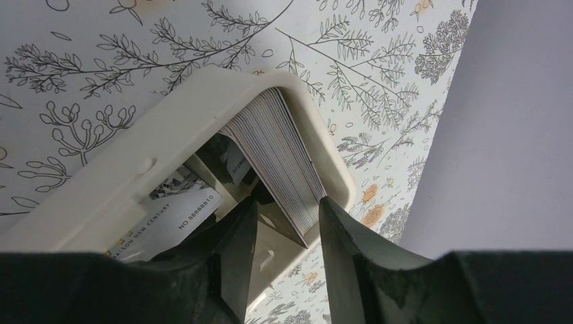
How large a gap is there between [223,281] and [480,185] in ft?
1.039

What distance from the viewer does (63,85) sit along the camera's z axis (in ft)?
0.381

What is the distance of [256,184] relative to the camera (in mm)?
149

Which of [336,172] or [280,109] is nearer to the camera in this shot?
[280,109]

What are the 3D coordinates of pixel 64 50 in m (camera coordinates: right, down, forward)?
(-0.087, -0.044, 0.112)

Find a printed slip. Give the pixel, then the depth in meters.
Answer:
[182, 219], 0.154 meters

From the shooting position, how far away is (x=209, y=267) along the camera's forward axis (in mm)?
66

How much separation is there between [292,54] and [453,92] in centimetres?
20.3

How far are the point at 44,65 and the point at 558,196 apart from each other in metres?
0.360

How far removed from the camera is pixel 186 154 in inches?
3.67

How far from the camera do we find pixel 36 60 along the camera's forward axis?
108mm

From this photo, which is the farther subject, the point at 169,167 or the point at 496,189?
the point at 496,189

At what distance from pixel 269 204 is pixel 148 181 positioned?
65 millimetres

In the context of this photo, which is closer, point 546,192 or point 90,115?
point 90,115

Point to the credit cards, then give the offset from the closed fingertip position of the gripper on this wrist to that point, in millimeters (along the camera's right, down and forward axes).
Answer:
(270, 145), offset (-7, -26, -31)

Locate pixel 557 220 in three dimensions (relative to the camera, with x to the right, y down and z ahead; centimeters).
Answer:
(23.6, 4.9, 25.5)

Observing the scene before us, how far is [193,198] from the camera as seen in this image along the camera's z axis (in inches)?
6.03

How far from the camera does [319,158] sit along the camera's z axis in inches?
5.45

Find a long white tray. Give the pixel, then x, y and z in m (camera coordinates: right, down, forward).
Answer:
(135, 169), at (-0.052, 0.001, 0.098)

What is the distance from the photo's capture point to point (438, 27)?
9.10 inches
